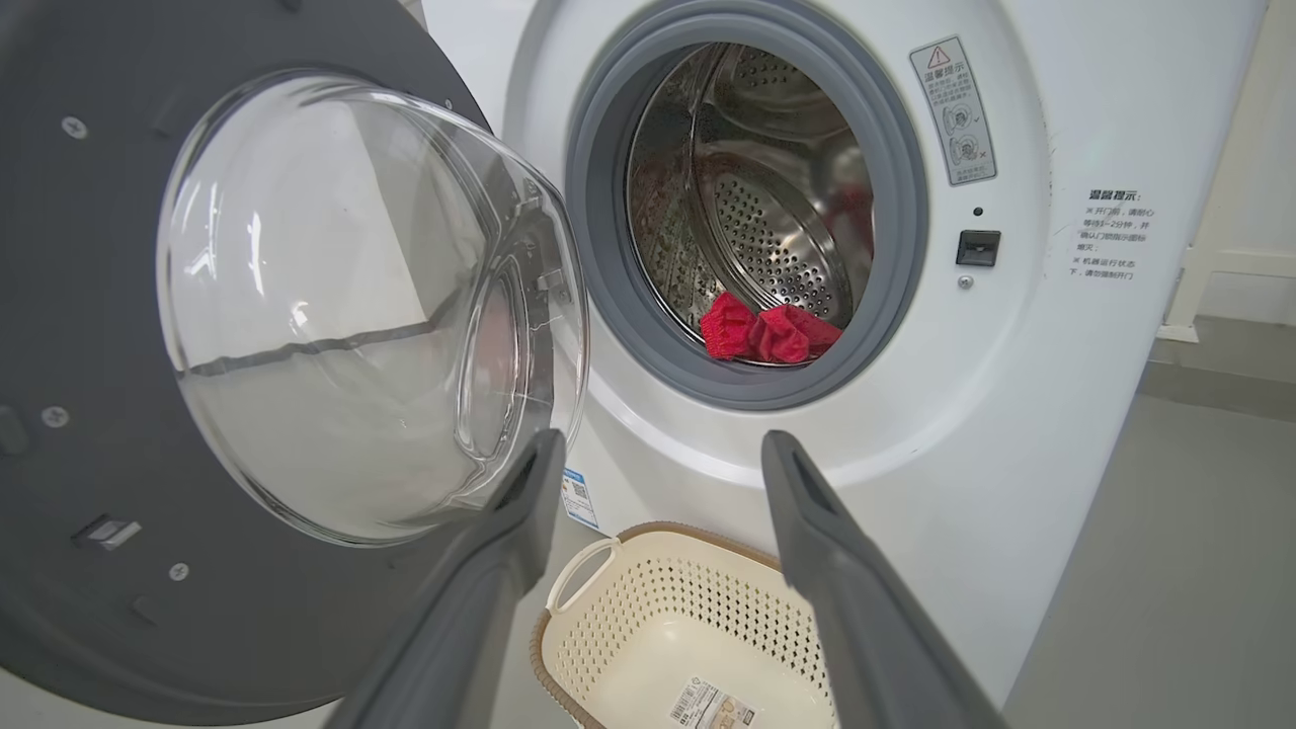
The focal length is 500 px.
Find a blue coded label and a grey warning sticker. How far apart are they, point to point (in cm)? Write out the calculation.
Blue coded label: at (578, 497), depth ~ 75.3 cm
Grey warning sticker: at (952, 108), depth ~ 28.3 cm
Difference in the image plane ~ 42.1 cm
Depth difference = 75.3 - 28.3 = 47.0 cm
Straight-line distance = sqrt(difference in the image plane**2 + depth difference**2) = sqrt(42.1**2 + 47.0**2) = 63.1 cm
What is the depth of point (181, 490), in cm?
19.6
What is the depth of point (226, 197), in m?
0.206
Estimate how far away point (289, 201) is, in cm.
22.4
